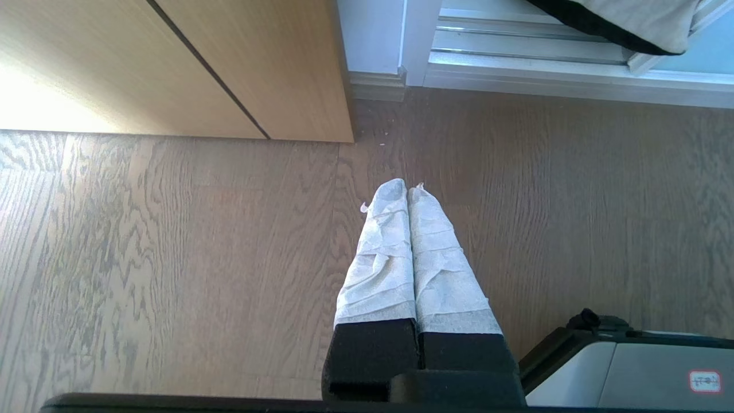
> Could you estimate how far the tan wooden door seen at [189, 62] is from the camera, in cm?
43 cm.
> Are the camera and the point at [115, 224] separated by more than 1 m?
No.
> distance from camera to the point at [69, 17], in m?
0.36 m.
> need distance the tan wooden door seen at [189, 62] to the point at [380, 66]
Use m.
0.31 m.
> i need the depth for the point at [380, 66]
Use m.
0.63 m.
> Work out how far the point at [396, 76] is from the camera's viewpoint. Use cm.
66 cm.
